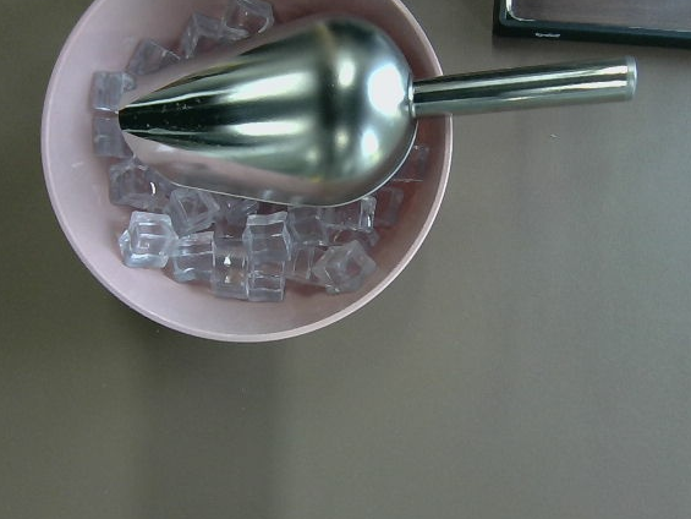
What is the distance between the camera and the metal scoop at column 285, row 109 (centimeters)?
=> 26cm.
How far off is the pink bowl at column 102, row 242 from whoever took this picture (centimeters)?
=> It's roughly 29cm from the lens.
